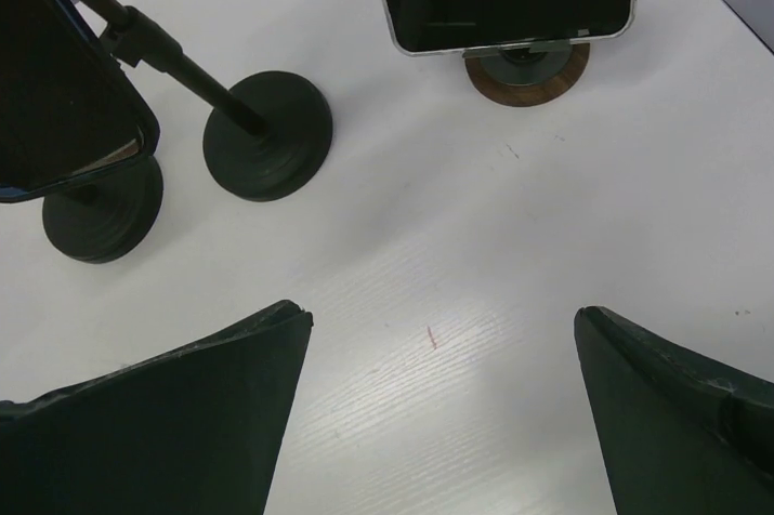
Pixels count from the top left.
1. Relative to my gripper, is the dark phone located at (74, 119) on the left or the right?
Left.
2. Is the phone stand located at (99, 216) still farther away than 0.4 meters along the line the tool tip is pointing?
No.
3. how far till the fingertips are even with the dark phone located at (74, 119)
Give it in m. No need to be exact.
Roughly 0.06 meters.
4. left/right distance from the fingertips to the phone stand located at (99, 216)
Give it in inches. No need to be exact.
Left 12 inches.
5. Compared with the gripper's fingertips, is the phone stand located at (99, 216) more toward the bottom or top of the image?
Top.
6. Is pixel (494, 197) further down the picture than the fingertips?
No.
